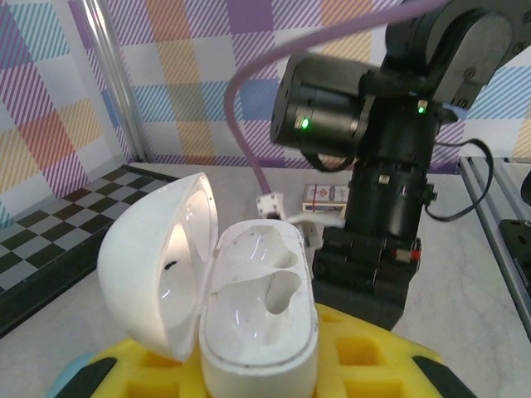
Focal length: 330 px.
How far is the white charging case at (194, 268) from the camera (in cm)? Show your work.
Actual size ≈ 4.2 cm
Edge pixels: (122, 215), (317, 358)
Size in pixels = sqrt((317 - 122)^2 + (358 - 215)^2) = 242 px
Distance from the camera = focal length * actual size / size in pixels = 330 * 4.2 / 242 = 5.7 cm
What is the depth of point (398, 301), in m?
0.202
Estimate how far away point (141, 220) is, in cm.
5.8
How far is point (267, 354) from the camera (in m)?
0.048
